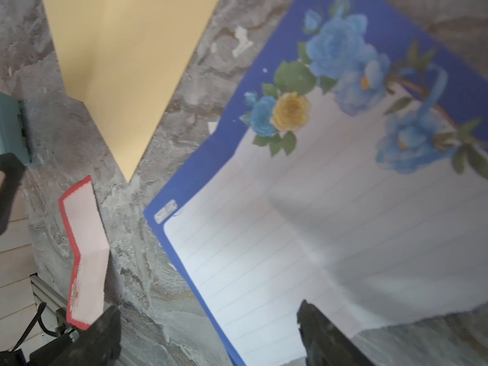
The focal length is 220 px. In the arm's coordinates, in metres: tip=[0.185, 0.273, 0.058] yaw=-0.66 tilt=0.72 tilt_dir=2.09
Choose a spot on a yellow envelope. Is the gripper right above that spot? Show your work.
Yellow envelope: at (124, 44)
Spot straight below the gripper: (266, 268)
Error right in the picture: about -0.134 m
Error up in the picture: about 0.144 m
Picture right, in the arm's axes = (cos(yaw), sin(yaw)) = (cos(-0.66), sin(-0.66)) = (0.790, -0.613)
Picture up, in the arm's axes = (-sin(yaw), cos(yaw)) = (0.613, 0.790)
Move = error right * picture right + error up * picture up = -0.134 * (0.790, -0.613) + 0.144 * (0.613, 0.790) = (-0.018, 0.196) m
Goal = tip + move = (0.185, 0.273) + (-0.018, 0.196) = (0.167, 0.469) m
Distance to move = sqrt((-0.018)^2 + 0.196^2) = 0.197 m
Lined up (within 0.02 m)? 0.197 >= 0.02, so no
